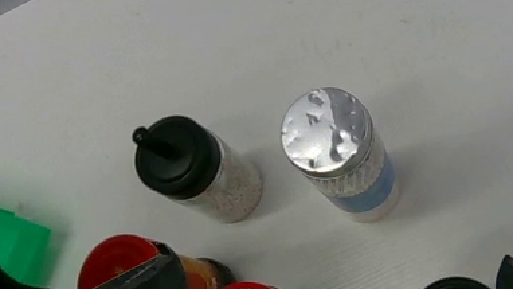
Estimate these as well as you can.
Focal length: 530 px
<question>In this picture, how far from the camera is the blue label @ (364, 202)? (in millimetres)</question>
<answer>391 mm.</answer>
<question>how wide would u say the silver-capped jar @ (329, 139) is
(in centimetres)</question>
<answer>5.3 cm.</answer>
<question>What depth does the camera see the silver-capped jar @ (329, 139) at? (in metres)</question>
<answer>0.324 m.</answer>
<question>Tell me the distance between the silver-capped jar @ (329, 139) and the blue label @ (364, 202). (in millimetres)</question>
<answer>82 mm.</answer>
